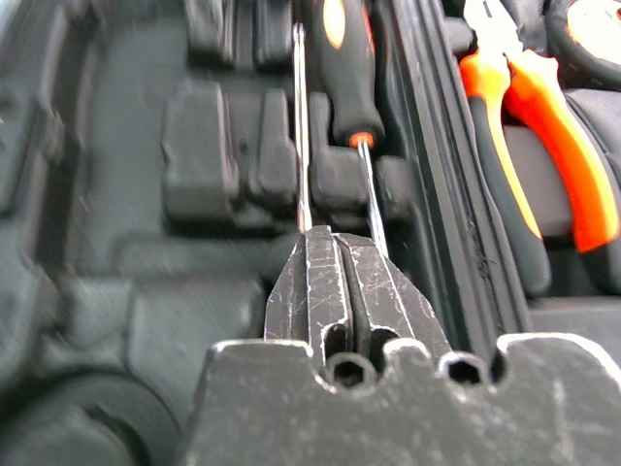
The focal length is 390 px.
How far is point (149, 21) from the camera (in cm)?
16.6
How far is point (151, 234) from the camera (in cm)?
12.6
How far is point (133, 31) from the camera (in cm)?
16.3
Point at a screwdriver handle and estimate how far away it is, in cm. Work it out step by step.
Pixel: (342, 28)
Opposite edges: (322, 77), (374, 68)
Size in pixels = √((374 − 322)² + (77 − 68)²) = 53 px
Physical size ≈ 2.0 cm
Distance = focal length × physical size / size in pixels = 390 × 2.0 / 53 = 14.7 cm
